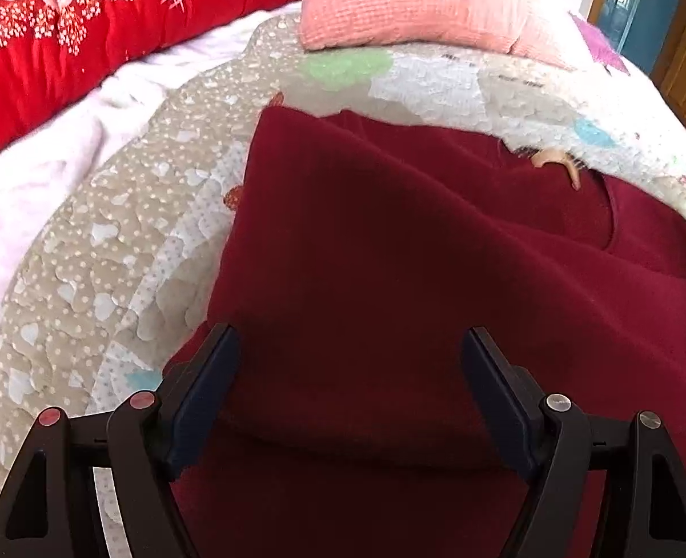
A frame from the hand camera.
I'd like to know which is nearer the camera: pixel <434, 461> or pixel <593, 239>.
pixel <434, 461>
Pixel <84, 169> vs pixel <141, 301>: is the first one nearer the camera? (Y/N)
N
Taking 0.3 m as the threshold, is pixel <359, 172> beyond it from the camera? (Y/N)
N
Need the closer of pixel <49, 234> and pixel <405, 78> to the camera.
pixel <49, 234>
